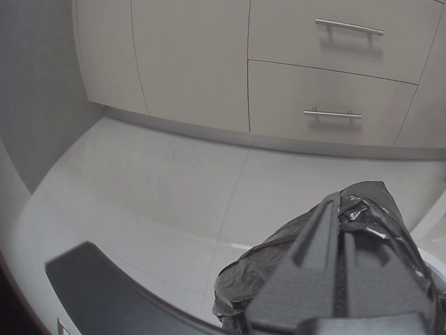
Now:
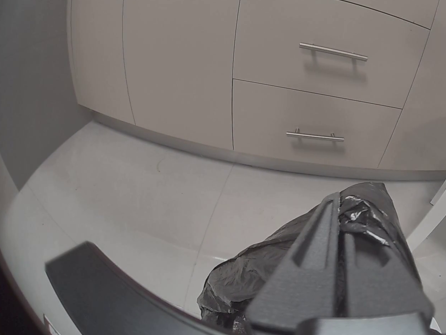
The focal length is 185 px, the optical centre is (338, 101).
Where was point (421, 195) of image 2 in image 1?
[437, 173]
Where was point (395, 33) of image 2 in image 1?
[409, 7]
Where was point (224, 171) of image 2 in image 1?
[241, 155]
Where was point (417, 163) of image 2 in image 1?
[433, 141]
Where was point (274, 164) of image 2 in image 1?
[291, 146]
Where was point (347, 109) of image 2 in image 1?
[363, 85]
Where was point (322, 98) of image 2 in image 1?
[338, 75]
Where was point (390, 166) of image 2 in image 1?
[407, 144]
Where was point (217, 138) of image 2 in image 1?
[234, 122]
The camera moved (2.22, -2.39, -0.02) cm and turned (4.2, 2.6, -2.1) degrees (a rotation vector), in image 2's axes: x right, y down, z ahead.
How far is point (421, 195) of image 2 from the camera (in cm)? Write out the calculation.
Same point in image 1: (437, 173)
Lens distortion: too large to triangulate
Depth by eye: about 65.5 cm
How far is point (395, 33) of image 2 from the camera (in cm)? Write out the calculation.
Same point in image 1: (409, 7)
Lens distortion: too large to triangulate
Depth by eye: about 41.1 cm
